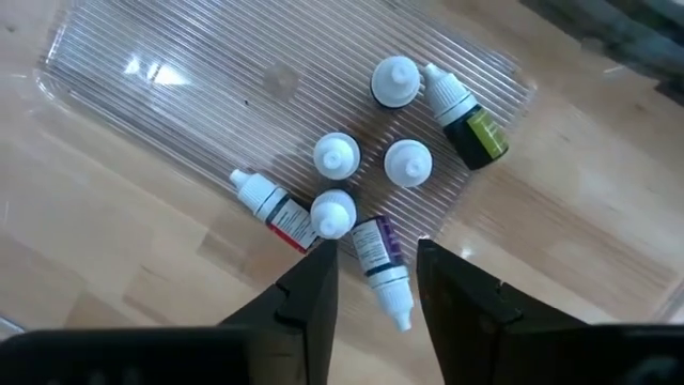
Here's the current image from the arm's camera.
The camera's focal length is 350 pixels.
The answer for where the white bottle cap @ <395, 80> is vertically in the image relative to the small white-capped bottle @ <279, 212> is up.
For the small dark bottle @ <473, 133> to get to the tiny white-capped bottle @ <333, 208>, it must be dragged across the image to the left.
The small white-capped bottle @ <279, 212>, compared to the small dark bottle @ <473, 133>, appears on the left side in the image.
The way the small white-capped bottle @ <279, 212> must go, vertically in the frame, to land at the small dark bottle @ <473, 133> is up.
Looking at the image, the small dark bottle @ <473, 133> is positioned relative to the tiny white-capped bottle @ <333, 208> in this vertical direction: up.
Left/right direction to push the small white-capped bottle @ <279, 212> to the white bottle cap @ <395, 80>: right.
